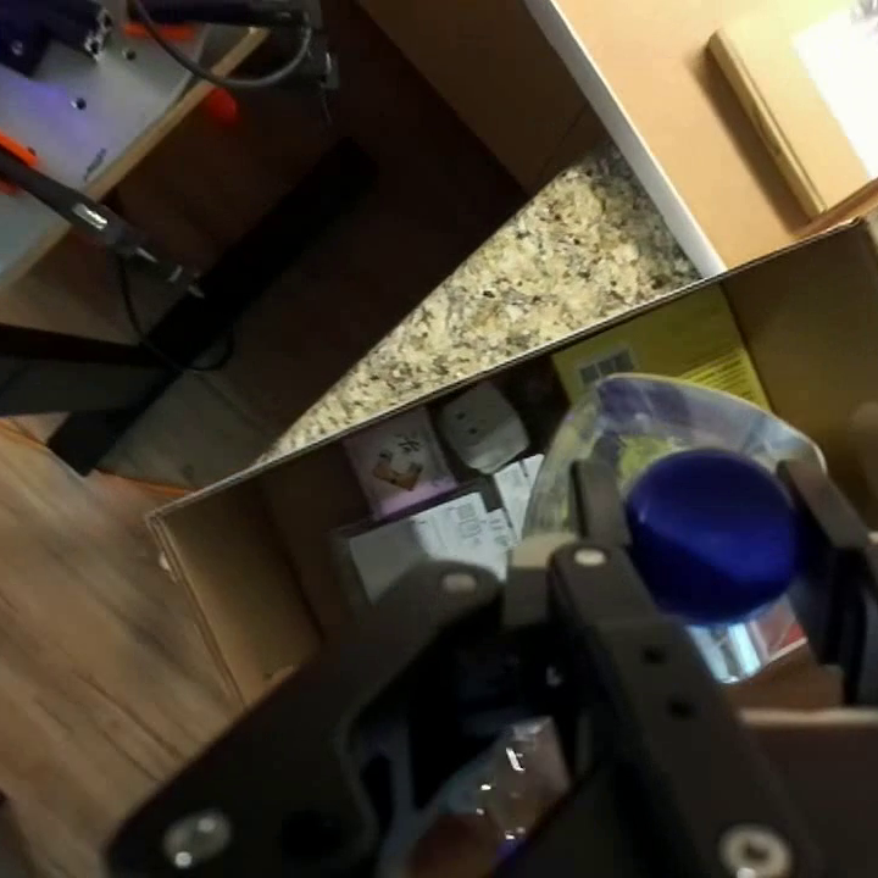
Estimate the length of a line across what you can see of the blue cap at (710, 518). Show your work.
True size ≈ 3.0 cm
Edge pixels: (702, 449), (724, 623)
Size in pixels = sqrt((724 - 702)^2 + (623 - 449)^2) = 175 px
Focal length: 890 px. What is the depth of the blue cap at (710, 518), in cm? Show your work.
Distance = focal length * true size / size in pixels = 890 * 3.0 / 175 = 15.3 cm
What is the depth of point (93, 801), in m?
1.491
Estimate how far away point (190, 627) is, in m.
1.500
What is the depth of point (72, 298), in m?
1.443
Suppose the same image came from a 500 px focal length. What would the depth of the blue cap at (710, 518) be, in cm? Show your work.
Distance = focal length * true size / size in pixels = 500 * 3.0 / 175 = 8.6 cm
